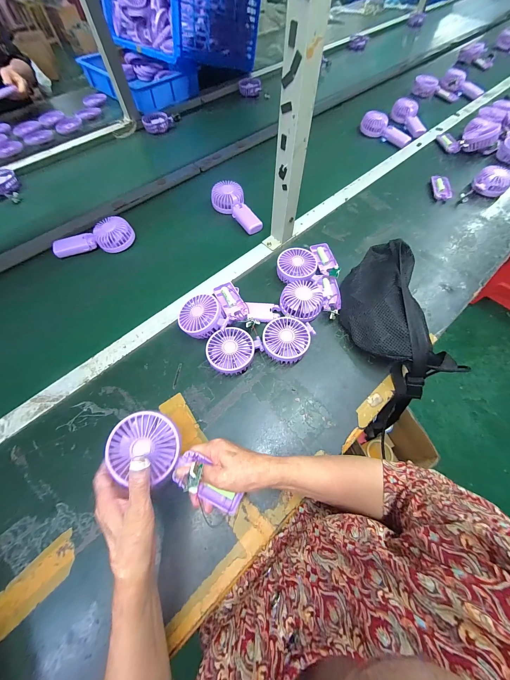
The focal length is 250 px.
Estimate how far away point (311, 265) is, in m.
0.54
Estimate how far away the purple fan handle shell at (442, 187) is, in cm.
69.8
